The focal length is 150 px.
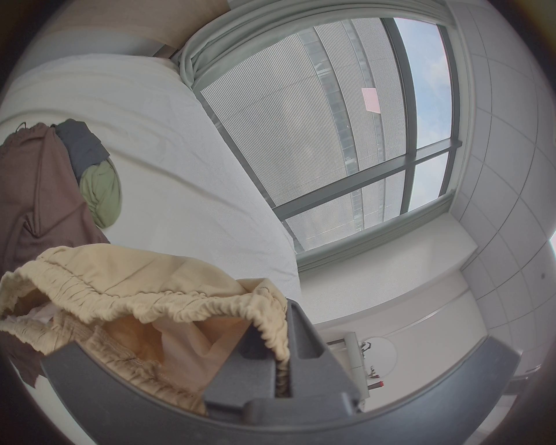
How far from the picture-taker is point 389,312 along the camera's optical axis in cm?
177.5

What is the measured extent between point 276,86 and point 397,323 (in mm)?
3247

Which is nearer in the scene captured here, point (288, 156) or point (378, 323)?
point (288, 156)

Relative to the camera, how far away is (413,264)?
5.087ft

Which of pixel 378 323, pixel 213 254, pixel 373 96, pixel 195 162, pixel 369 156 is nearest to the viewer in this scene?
pixel 213 254

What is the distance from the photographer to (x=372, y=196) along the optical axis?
149.8 cm

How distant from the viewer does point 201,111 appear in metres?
0.750

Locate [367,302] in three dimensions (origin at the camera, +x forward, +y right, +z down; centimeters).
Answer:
(159.4, 113.0, 101.1)

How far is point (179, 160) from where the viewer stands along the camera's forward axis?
0.465 meters

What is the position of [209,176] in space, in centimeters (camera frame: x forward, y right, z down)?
(62.9, -30.9, -21.0)

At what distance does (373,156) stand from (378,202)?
557 millimetres

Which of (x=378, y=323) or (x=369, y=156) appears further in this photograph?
(x=378, y=323)

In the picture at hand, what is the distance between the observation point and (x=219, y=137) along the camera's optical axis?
879 millimetres

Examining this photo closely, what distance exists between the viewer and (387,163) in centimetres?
129.4

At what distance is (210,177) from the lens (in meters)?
0.637

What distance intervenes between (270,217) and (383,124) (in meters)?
1.350

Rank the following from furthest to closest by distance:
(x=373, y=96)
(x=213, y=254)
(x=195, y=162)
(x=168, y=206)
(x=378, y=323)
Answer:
(x=378, y=323)
(x=373, y=96)
(x=195, y=162)
(x=213, y=254)
(x=168, y=206)

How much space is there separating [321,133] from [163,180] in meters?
1.177

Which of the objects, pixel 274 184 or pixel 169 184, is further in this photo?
pixel 274 184

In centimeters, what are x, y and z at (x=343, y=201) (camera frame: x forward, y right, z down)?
(150.3, 69.4, -21.8)

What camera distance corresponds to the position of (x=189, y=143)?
1.817ft

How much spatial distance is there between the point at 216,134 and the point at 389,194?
1.872 metres

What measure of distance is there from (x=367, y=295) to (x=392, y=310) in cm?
76.8
